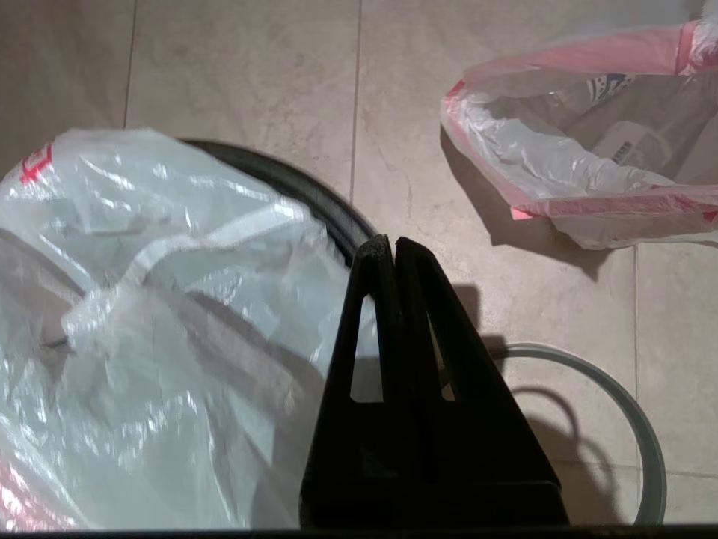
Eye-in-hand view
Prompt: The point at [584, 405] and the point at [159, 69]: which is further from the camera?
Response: The point at [159, 69]

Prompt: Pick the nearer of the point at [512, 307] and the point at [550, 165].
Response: The point at [550, 165]

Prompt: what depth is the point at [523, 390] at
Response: Approximately 503mm

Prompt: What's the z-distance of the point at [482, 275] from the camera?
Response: Approximately 521mm

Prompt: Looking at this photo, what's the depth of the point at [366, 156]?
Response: Approximately 553mm

